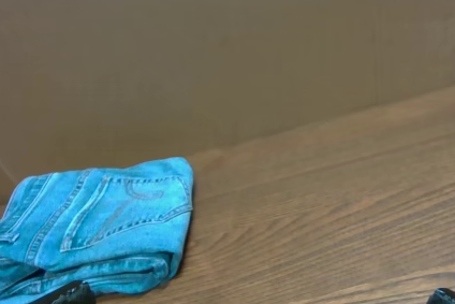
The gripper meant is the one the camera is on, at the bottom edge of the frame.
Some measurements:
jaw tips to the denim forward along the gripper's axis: 10.3 inches
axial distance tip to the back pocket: 11.6 inches
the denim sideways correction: Left: 7.7 inches
